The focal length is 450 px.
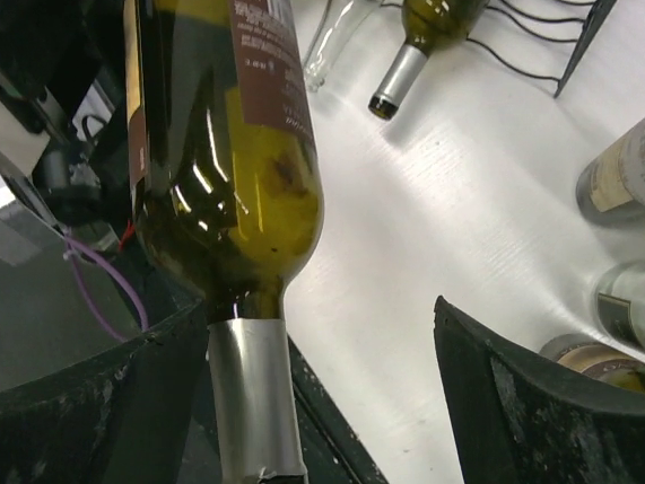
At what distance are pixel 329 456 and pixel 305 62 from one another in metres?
0.429

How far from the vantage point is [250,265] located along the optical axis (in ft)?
0.502

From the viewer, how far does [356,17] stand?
465 millimetres

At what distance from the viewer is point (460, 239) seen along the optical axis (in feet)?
1.497

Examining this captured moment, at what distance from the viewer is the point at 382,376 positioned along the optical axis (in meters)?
0.472

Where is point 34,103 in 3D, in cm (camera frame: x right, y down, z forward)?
(-12.3, -5.9, 19.3)

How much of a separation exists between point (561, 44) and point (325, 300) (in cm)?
36.1

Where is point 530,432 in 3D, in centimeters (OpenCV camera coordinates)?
(3.4, 3.1, 7.0)

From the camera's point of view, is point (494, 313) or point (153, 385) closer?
point (153, 385)

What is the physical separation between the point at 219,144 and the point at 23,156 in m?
0.111

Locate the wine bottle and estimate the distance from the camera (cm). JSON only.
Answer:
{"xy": [228, 170], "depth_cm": 15.0}

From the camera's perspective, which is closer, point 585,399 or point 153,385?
point 585,399

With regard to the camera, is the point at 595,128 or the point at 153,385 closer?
the point at 153,385

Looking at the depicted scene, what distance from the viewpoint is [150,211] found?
0.155 metres

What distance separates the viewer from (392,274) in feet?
1.560

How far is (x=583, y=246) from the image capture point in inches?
16.55

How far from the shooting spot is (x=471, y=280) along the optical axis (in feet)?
1.477

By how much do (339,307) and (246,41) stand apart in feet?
1.190
